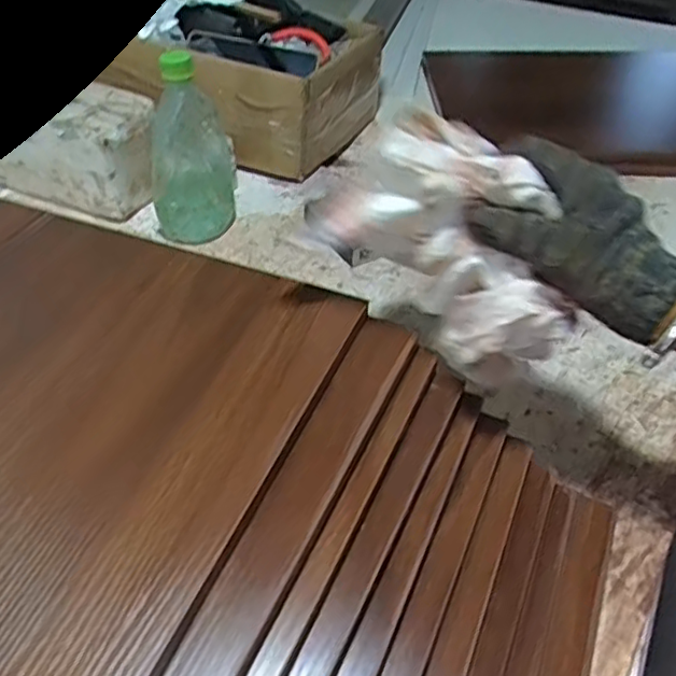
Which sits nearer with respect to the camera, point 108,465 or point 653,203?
point 108,465

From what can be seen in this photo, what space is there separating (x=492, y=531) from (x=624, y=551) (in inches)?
4.71

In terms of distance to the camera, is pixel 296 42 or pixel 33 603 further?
pixel 296 42

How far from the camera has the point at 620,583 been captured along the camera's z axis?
464 millimetres

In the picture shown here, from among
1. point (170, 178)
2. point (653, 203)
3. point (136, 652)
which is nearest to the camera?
point (136, 652)

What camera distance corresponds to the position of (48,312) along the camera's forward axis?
0.44 metres

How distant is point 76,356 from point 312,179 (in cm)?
50.0

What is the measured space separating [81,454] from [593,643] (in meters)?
0.34

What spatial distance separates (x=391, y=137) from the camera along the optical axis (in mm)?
431

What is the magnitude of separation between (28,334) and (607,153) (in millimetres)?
912

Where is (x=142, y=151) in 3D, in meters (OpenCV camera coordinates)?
(-0.217, -0.207, 0.748)

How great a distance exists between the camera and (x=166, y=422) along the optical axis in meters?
0.38

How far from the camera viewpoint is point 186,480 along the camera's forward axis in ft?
1.17

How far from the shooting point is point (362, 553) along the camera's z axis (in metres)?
0.37

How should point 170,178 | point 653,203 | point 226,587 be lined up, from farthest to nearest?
point 653,203, point 170,178, point 226,587

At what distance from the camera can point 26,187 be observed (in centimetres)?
78.0

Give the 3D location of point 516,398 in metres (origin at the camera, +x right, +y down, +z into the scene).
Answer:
(0.152, 0.052, 0.575)

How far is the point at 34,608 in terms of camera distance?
30.5 cm

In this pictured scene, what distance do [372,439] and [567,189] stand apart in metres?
0.18

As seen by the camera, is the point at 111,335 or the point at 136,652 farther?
the point at 111,335

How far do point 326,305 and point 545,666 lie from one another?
0.26 meters

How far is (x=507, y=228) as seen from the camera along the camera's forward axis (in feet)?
1.29

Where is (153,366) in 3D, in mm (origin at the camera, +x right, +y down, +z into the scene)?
(-112, 17, 410)
